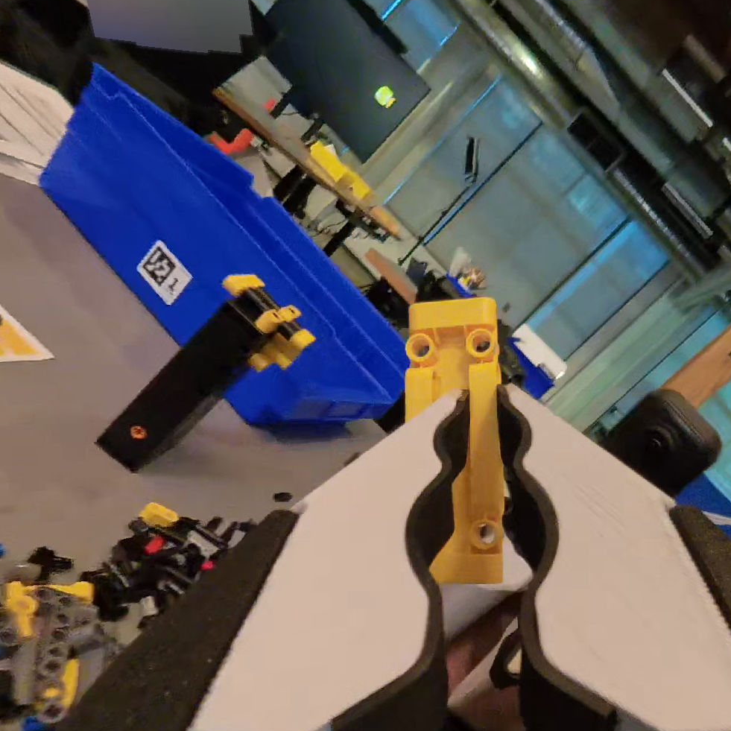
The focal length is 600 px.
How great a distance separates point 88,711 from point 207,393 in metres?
0.265

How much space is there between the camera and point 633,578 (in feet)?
0.241

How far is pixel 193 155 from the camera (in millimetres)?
655

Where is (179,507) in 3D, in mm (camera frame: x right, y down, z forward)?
(-95, 81, 343)

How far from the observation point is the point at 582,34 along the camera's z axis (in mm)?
5034

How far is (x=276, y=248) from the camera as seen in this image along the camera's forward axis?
704 mm

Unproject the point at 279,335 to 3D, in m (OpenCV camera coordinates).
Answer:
(-0.040, -0.011, 0.342)

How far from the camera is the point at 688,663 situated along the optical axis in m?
0.060

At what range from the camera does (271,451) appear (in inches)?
18.71

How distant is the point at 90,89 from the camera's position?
538 millimetres

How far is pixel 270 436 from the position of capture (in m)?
0.493

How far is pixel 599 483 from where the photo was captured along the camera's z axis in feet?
0.306

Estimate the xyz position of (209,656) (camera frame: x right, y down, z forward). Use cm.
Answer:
(-1.8, 3.5, 7.3)
